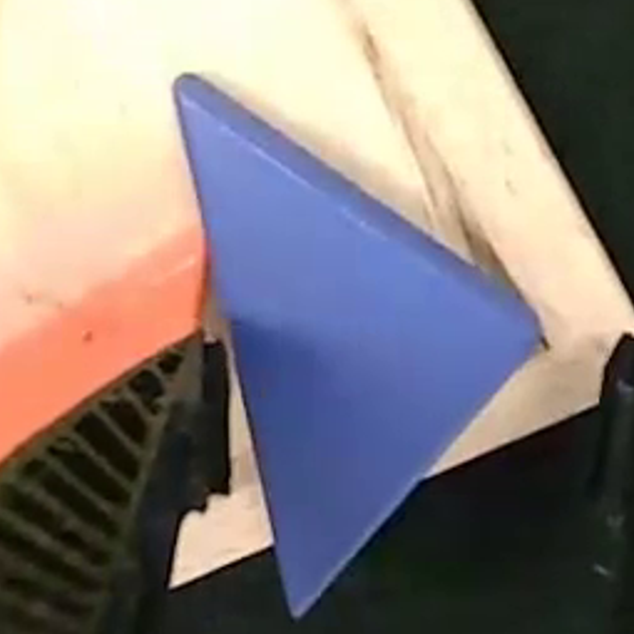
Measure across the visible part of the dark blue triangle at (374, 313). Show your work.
Real span ≈ 3.2 cm
Endpoints: (234, 348), (497, 283)
Span in the image = sqrt((497 - 234)^2 + (348 - 283)^2) = 271 px
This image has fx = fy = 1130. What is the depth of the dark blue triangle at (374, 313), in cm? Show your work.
Depth = focal length * real span / span in the image = 1130 * 3.2 / 271 = 13.3 cm
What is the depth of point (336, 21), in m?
0.122
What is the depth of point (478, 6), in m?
0.123
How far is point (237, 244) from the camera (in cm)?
12.9
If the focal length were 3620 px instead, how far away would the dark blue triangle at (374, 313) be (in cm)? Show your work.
Depth = focal length * real span / span in the image = 3620 * 3.2 / 271 = 42.7 cm
